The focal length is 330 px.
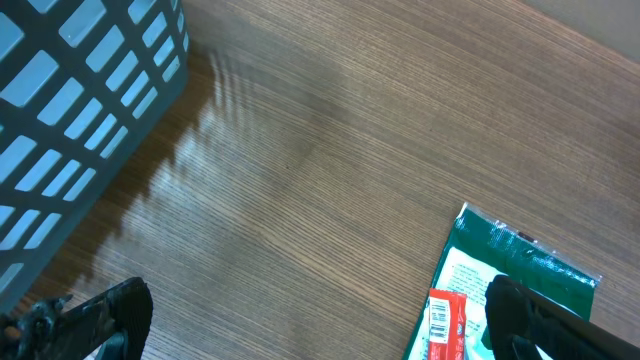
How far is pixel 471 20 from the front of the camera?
1.201 ft

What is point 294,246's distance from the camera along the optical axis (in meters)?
0.280

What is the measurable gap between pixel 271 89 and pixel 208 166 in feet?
0.317

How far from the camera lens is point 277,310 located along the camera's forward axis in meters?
0.265

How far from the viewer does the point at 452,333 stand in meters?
0.270

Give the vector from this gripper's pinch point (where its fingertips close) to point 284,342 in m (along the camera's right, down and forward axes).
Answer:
(-0.029, 0.096, 0.164)

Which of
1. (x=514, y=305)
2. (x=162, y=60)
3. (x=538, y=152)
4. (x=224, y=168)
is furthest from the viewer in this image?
(x=538, y=152)

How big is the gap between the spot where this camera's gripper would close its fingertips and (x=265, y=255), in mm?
188

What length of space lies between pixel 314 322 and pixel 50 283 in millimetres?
211

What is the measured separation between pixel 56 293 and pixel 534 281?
40.2 cm

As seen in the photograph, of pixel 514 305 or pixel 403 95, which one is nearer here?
pixel 514 305

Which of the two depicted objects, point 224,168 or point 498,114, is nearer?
point 224,168

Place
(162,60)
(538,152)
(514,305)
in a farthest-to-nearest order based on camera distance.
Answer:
(538,152), (162,60), (514,305)

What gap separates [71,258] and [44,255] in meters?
0.020

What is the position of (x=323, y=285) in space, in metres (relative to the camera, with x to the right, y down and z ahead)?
(0.002, 0.088, 0.273)

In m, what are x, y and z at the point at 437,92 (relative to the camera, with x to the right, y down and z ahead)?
(0.120, -0.092, 0.336)

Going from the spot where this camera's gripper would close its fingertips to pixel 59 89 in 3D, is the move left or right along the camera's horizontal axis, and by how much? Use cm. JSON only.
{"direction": "left", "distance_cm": 13.4}

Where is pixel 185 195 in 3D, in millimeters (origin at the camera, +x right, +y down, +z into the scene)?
(-118, 13, 282)

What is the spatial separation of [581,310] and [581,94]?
22.8cm

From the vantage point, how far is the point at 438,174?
31.1 centimetres

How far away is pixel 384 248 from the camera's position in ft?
0.942

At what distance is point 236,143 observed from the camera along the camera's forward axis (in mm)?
299

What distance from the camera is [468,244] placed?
29.3cm

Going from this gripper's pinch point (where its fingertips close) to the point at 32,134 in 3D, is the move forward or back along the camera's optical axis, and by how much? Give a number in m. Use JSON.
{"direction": "forward", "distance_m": 0.067}

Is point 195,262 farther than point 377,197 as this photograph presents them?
No

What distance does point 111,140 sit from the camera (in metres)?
0.232

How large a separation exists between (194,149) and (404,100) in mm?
209
